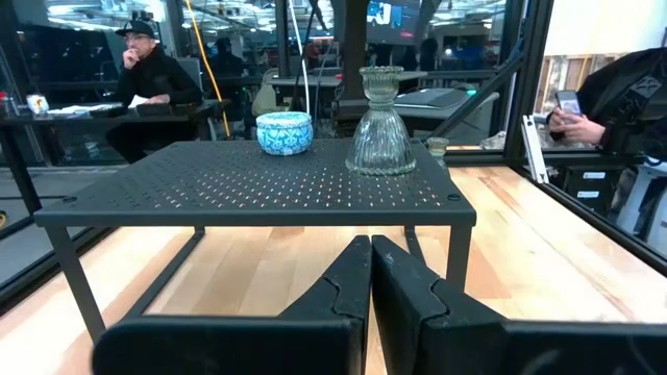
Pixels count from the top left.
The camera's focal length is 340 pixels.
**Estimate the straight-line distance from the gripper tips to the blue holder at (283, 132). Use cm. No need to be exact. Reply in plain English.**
I estimate 28 centimetres.

